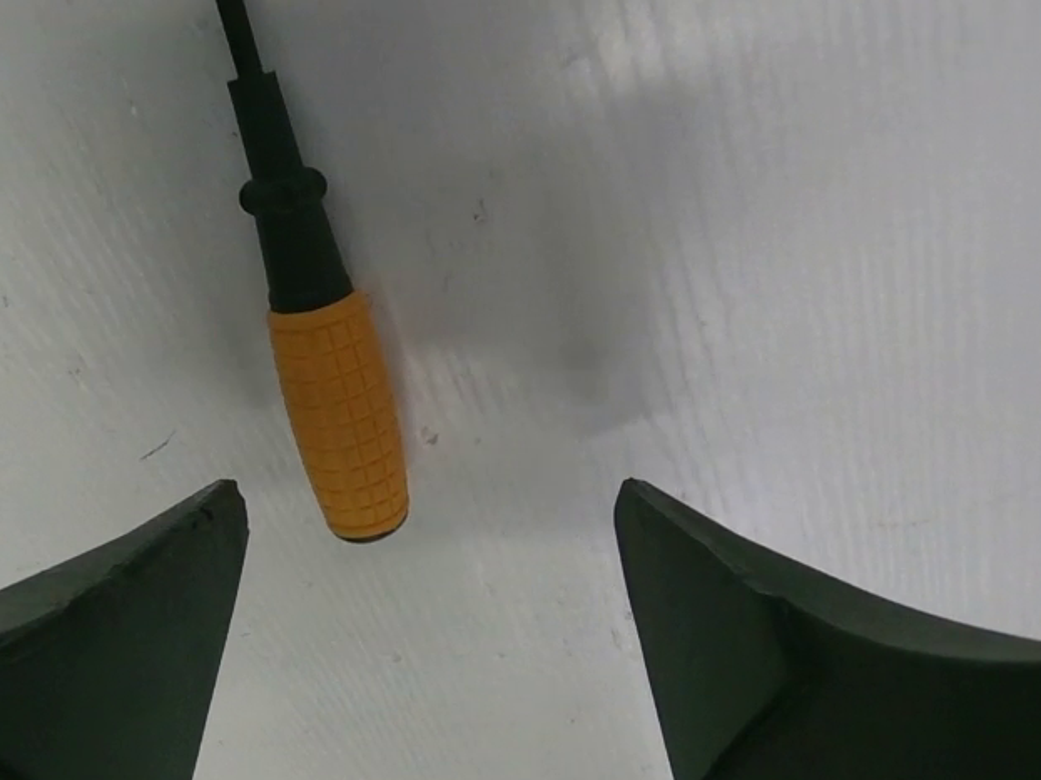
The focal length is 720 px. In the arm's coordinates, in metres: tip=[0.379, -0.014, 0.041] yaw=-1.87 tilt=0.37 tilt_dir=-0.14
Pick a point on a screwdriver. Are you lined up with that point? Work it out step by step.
Screwdriver: pixel (336, 388)
Spot straight below the gripper: (438, 440)
Gap right in the picture ≈ -0.018 m
Gap up in the picture ≈ 0.023 m
Picture right, in the arm's axes = (cos(yaw), sin(yaw)) = (cos(-1.87), sin(-1.87)) = (-0.295, -0.956)
Picture up, in the arm's axes = (-sin(yaw), cos(yaw)) = (0.956, -0.295)
Move = gap right * picture right + gap up * picture up = -0.018 * (-0.295, -0.956) + 0.023 * (0.956, -0.295) = (0.027, 0.010) m
Target = tip + move = (0.379, -0.014) + (0.027, 0.010) = (0.406, -0.004) m
Length of the move = sqrt(0.027^2 + 0.010^2) = 0.029 m
Lined up (within 0.02 m)? 0.029 >= 0.02, so no
